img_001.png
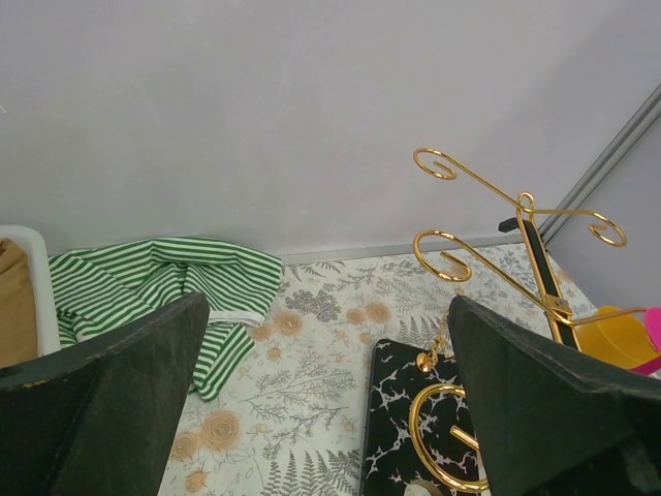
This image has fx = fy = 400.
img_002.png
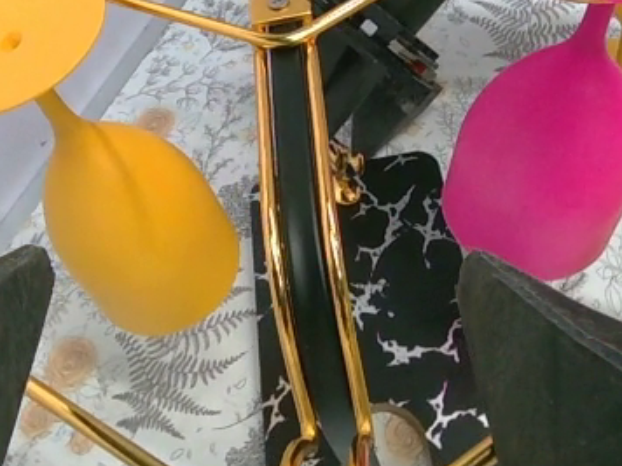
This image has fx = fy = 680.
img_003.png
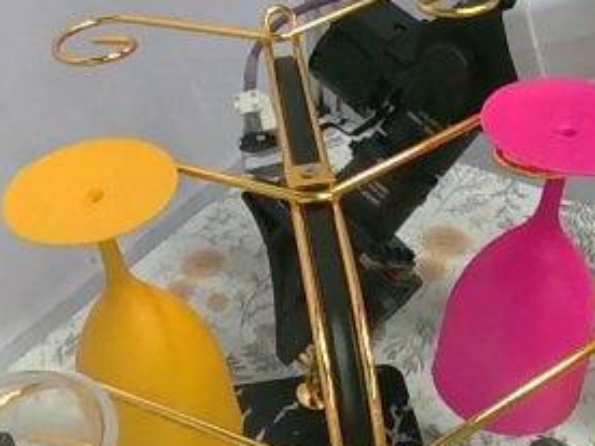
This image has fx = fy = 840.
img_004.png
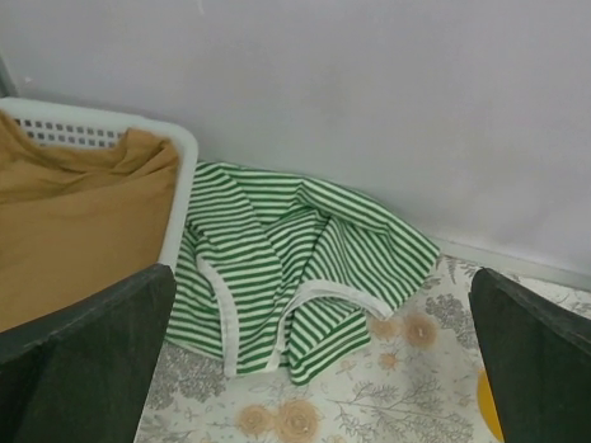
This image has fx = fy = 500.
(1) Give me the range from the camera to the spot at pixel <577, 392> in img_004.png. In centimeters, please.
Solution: 8.4 cm, roughly.
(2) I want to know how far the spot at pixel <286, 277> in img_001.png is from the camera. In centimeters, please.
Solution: The camera is 63.4 cm from the spot at pixel <286, 277> in img_001.png.
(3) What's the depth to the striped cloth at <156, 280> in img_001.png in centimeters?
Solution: It's roughly 54.0 cm from the lens.
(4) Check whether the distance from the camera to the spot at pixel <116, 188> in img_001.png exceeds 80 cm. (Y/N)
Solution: N.
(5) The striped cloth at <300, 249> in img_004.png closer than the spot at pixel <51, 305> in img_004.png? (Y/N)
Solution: N.
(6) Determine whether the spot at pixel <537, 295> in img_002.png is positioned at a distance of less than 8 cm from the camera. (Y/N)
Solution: N.
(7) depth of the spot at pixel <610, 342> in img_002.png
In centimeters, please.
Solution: Depth: 9.7 cm.
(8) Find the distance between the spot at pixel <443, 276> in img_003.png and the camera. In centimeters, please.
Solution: The spot at pixel <443, 276> in img_003.png sits about 73.3 cm away.
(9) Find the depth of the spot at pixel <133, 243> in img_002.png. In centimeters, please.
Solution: The depth is 28.3 cm.
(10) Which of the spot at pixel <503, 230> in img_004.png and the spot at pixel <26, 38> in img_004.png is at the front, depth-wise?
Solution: Should be the spot at pixel <26, 38> in img_004.png.
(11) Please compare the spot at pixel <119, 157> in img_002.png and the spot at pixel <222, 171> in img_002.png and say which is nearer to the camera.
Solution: The spot at pixel <119, 157> in img_002.png.
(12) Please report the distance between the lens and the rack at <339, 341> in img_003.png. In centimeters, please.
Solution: It's about 29.6 cm away.
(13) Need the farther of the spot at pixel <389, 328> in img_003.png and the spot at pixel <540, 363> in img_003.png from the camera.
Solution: The spot at pixel <389, 328> in img_003.png, it's more distant.
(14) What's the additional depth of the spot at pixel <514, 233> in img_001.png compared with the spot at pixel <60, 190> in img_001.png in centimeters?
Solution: 43.7 cm behind.
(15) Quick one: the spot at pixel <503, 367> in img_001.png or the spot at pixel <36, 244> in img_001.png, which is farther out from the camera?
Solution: The spot at pixel <36, 244> in img_001.png is the farther one.
